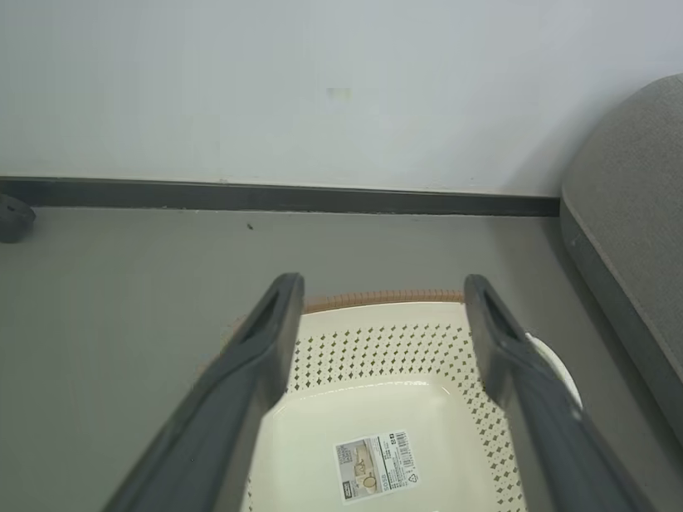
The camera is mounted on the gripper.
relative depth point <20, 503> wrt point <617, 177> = -12.9 cm.
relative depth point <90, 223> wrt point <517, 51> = 9.7 cm.
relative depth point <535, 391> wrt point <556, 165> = -58.8 cm.
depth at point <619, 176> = 50.6 cm.
